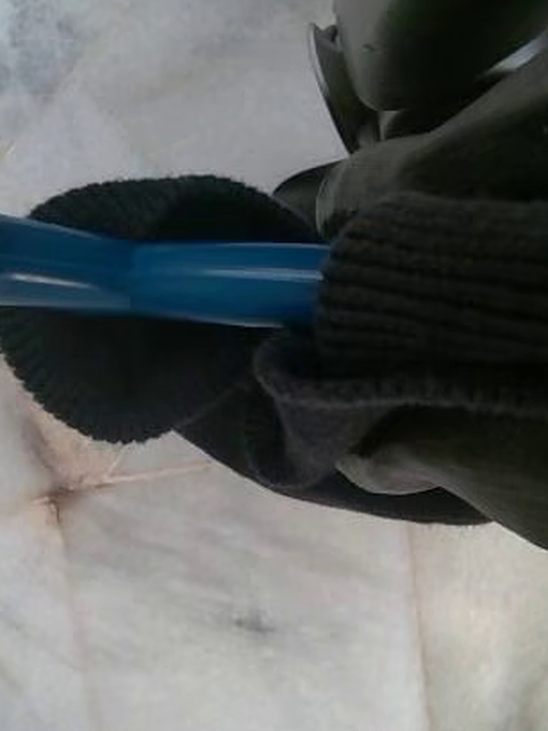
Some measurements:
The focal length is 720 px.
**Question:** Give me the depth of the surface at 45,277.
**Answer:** From the viewpoint of this photo, the surface at 45,277 is 7.6 centimeters away.

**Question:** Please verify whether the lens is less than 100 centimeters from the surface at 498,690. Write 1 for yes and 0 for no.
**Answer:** 1

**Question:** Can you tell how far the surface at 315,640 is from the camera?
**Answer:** The distance from the camera to the surface at 315,640 is 66.1 centimeters.

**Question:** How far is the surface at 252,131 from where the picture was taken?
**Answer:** The depth of the surface at 252,131 is 61.6 centimeters.

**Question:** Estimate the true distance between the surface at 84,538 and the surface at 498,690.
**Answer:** The direct distance between the surface at 84,538 and the surface at 498,690 works out to 41.7 centimeters.

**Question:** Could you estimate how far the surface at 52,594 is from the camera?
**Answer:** From where the picture was taken, the surface at 52,594 is about 65.9 centimeters away.

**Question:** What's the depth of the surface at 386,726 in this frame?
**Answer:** The camera is separated from the surface at 386,726 by 67.0 centimeters.

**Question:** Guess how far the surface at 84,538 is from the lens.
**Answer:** The estimated depth of the surface at 84,538 from the camera is 65.3 centimeters.

